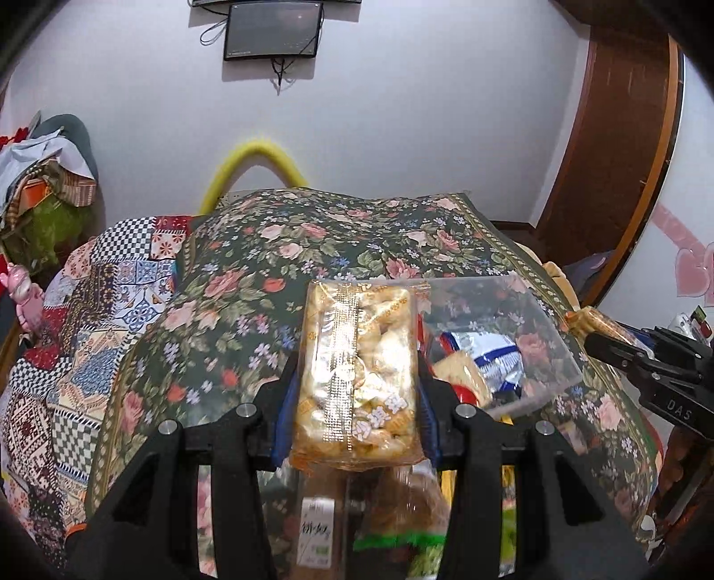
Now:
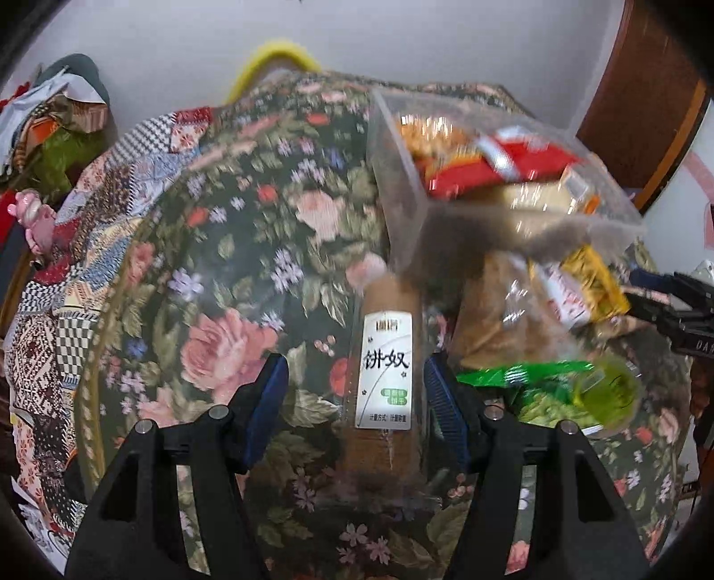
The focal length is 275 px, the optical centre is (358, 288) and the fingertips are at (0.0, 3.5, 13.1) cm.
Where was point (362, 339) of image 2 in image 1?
[301, 513]
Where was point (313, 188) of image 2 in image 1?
[267, 375]
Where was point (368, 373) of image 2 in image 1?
[304, 535]
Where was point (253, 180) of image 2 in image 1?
[218, 361]
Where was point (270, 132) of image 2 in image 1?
[231, 303]
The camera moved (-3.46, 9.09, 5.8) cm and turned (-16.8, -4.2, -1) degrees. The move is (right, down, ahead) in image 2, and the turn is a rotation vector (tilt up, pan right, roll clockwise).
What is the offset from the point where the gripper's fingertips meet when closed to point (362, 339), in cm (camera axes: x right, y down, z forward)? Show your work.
In image 1: (301, 513)
Lens distortion: too large to triangulate
Depth ≈ 13.8 cm
Right of the camera = (x - centre x) · depth / focal length = (362 - 358) · 13.8 / 275 = 0.2 cm
Down from the camera = (y - centre y) · depth / focal length = (339 - 288) · 13.8 / 275 = 2.6 cm
From the fingertips = (right, down, depth) - fingertips = (0.2, 2.6, 13.8) - (0.0, 3.5, 13.1) = (0.2, -0.9, 0.7) cm
If I closed now, would that point be between the fingertips? maybe
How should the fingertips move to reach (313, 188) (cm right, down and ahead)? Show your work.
In image 1: (267, 375)
Lens distortion: too large to triangulate
Depth ≈ 21.9 cm
Right of the camera ≈ -3.8 cm
Down from the camera ≈ -8.4 cm
From the fingertips = (right, down, depth) - fingertips = (-3.8, -8.4, 21.9) - (0.0, 3.5, 13.1) = (-3.8, -11.9, 8.8) cm
If I closed now, would that point be between the fingertips? no
